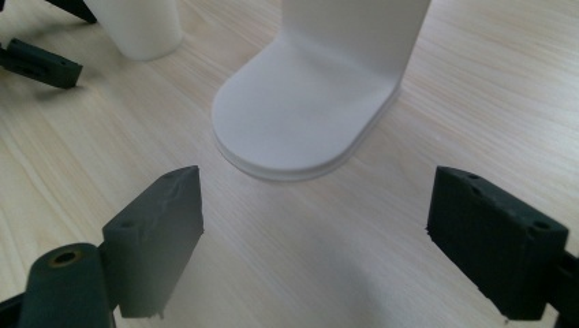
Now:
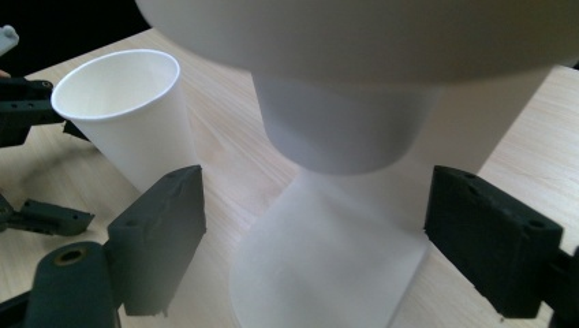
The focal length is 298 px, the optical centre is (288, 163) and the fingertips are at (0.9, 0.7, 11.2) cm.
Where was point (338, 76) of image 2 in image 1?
out of view
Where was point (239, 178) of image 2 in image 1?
[221, 44]
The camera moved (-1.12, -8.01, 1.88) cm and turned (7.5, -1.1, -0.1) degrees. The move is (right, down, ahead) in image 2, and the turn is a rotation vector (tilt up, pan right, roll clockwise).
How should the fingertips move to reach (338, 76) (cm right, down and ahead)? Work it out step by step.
In image 1: out of view, so can't triangulate
Depth by eye ≈ 8.7 cm
Right of the camera = (x − centre x) × depth / focal length = (338 − 288) × 8.7 / 298 = 1.5 cm
Down from the camera = (y − centre y) × depth / focal length = (76 − 163) × 8.7 / 298 = -2.5 cm
From the fingertips = (right, down, depth) − fingertips = (1.5, -2.5, 8.7) − (0.9, 0.7, 11.2) = (0.6, -3.2, -2.5) cm
Between the fingers? no
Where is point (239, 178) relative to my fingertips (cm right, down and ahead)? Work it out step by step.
In image 1: (221, 44)
Lens distortion: small
Without the rotation = (221, 44) rotated by (-7.5, 1.1, 0.1) degrees = (230, 87)
Disparity in y = 87 − 178 = -91 px
Pixels from centre = 87 − 163 = -76 px
Depth = (focal length × move down − pixels from centre × move ahead) / disparity = (298 × (-8.01) − (-76) × 1.88) / (-91) = (-2386.98 − (-142.88)) / (-91) = -2244.1 / (-91) = 24.7 cm
Right of the camera = (x − centre x) × depth / focal length = (239 − 288) × 24.7 / 298 = -4.1 cm
Down from the camera = (y − centre y) × depth / focal length = (178 − 163) × 24.7 / 298 = 1.2 cm
From the fingertips = (right, down, depth) − fingertips = (-4.1, 1.2, 24.7) − (0.9, 0.7, 11.2) = (-5.0, 0.5, 13.5) cm
Between the fingers? no
